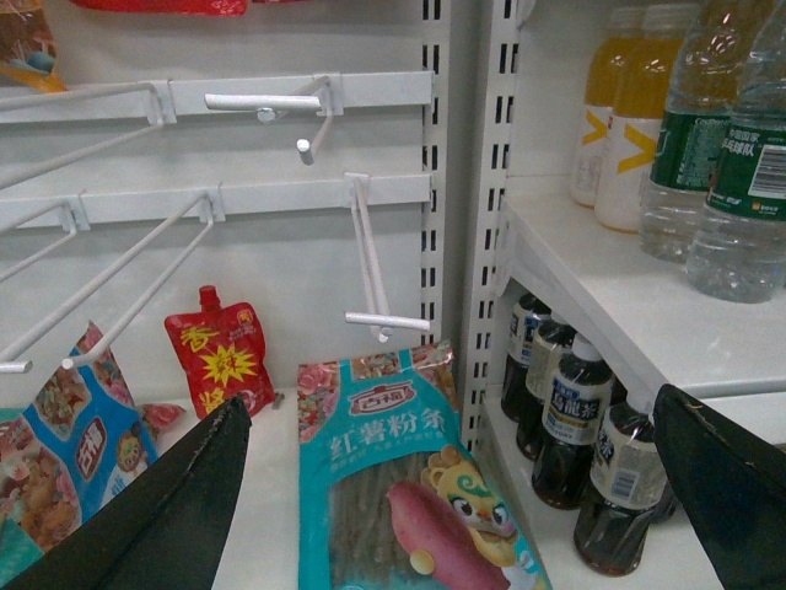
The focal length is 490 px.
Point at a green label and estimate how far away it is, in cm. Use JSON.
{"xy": [692, 138], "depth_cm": 35.8}
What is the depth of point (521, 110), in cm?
51.7
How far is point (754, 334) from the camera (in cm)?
31.1
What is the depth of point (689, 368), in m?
0.28
